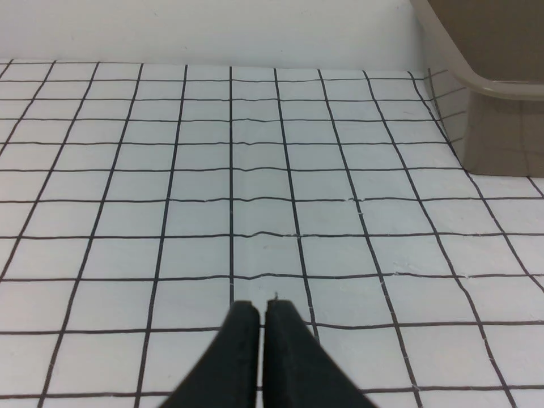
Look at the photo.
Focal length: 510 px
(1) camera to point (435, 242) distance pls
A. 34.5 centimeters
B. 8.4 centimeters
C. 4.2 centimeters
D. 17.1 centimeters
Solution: A. 34.5 centimeters
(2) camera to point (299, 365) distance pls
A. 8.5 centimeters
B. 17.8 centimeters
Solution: A. 8.5 centimeters
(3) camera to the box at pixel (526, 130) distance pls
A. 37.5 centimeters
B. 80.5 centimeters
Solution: A. 37.5 centimeters
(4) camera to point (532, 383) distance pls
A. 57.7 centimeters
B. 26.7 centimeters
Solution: B. 26.7 centimeters
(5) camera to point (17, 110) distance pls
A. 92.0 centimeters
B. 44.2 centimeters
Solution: B. 44.2 centimeters
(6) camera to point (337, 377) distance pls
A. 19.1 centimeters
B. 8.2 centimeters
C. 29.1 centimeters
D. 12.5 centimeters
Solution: B. 8.2 centimeters
